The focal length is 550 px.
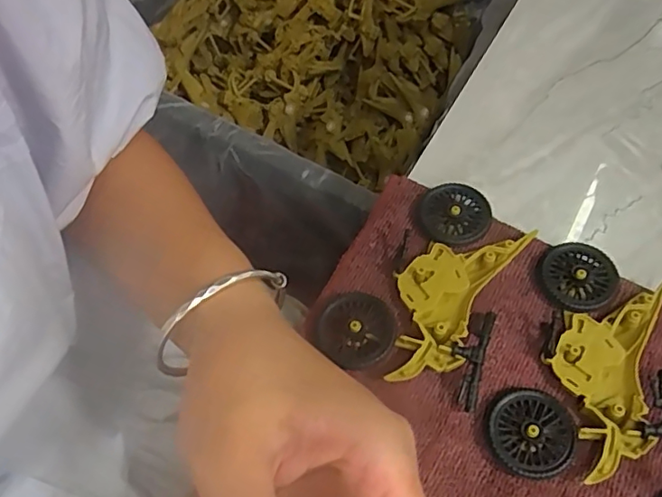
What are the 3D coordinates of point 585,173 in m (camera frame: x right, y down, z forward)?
(0.145, -0.042, 0.308)

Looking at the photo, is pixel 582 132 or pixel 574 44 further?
pixel 574 44

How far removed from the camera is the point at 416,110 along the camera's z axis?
25.80 inches

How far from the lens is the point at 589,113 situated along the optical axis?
0.329 meters

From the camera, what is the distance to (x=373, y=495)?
0.157 meters

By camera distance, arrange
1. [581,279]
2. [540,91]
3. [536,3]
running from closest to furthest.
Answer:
[581,279] < [540,91] < [536,3]

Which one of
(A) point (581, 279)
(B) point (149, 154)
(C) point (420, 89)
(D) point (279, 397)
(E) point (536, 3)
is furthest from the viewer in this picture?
(C) point (420, 89)

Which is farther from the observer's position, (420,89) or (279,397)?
(420,89)

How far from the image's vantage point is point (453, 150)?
1.063ft

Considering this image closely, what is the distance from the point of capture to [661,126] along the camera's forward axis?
1.072 ft

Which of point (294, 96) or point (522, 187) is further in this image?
point (294, 96)

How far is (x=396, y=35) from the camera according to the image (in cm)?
70.5

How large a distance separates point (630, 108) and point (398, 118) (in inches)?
13.97

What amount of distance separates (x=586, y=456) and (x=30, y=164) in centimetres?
26.3

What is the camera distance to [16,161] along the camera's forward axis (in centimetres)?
21.1

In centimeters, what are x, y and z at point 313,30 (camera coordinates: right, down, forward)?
(-2.2, -28.1, 70.6)

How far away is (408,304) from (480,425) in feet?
0.209

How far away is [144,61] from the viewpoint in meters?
0.288

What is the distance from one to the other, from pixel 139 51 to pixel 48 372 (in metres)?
0.168

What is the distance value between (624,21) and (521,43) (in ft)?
0.241

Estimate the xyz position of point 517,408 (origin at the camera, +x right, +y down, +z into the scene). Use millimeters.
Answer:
(83, 71, 240)

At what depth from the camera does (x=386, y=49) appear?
26.59 inches

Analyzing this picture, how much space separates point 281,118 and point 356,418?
57.0cm
